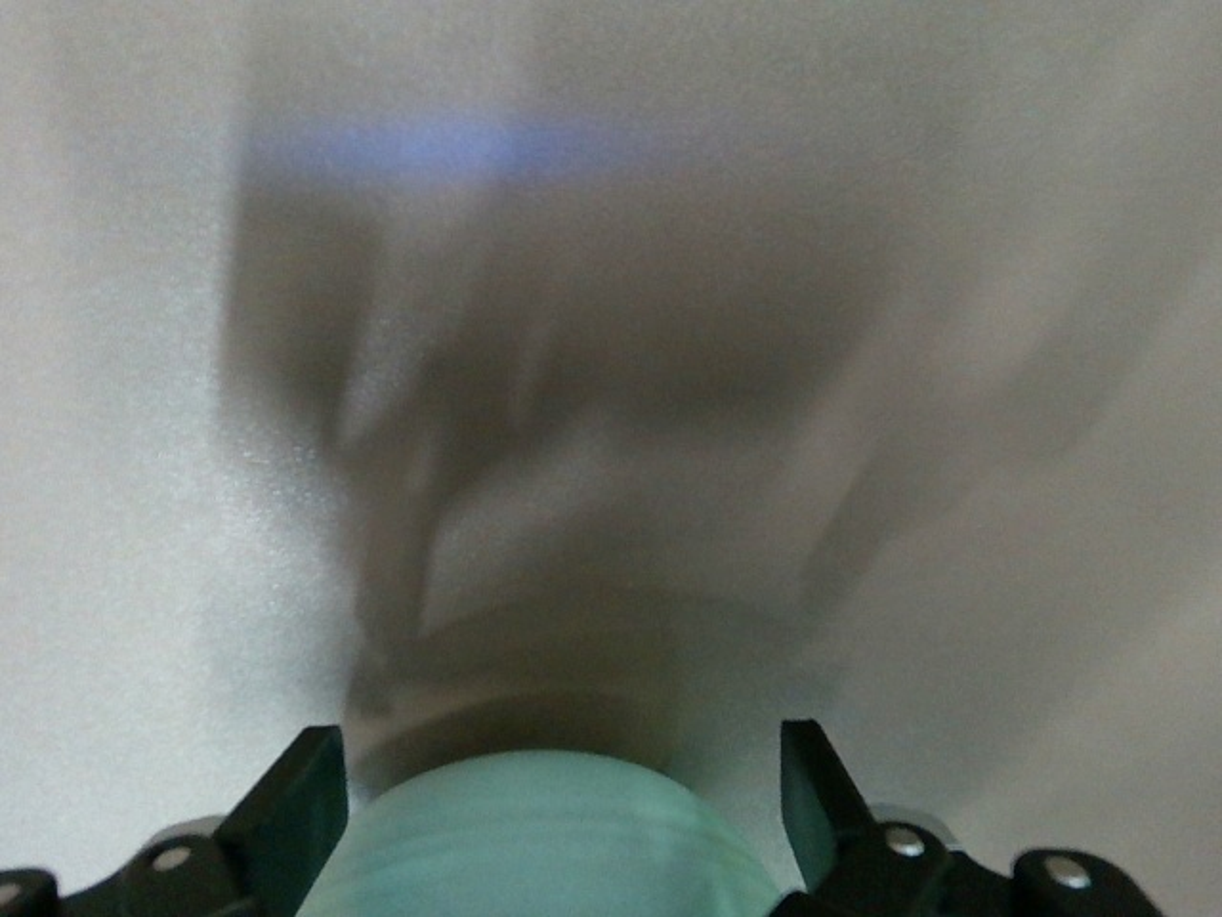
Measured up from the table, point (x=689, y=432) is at 0 centimeters.
